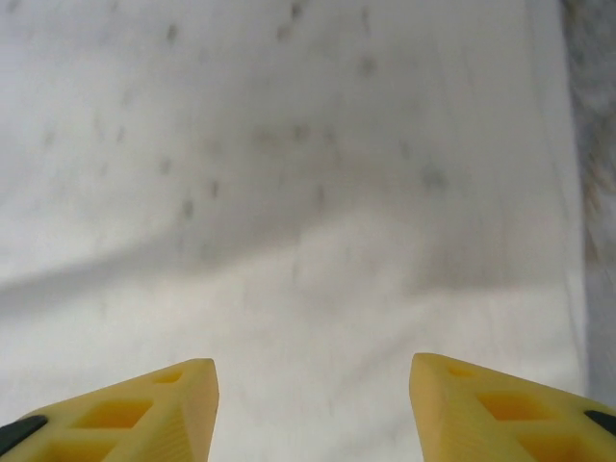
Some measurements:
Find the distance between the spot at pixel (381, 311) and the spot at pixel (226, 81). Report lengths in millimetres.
83

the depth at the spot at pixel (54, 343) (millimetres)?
140

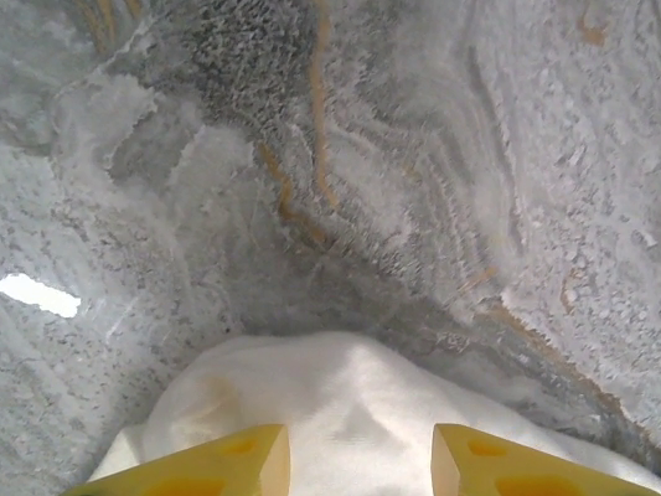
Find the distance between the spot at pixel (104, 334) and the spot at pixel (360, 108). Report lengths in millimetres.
85

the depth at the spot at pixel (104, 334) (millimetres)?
124

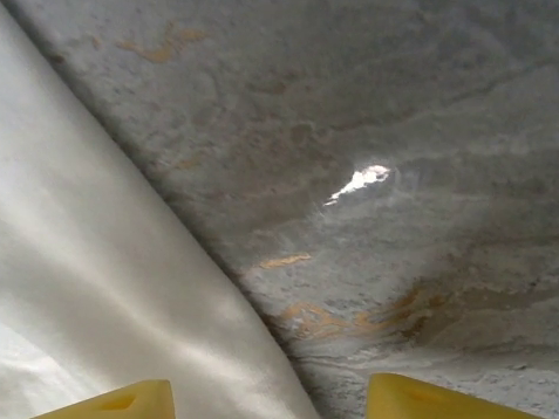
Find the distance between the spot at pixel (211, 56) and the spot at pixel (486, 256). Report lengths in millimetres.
57

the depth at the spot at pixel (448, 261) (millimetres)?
83

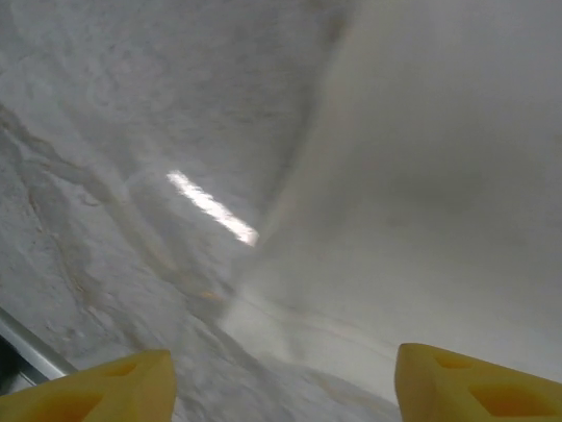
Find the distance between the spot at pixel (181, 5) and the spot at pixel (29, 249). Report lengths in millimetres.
122

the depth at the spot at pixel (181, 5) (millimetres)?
140

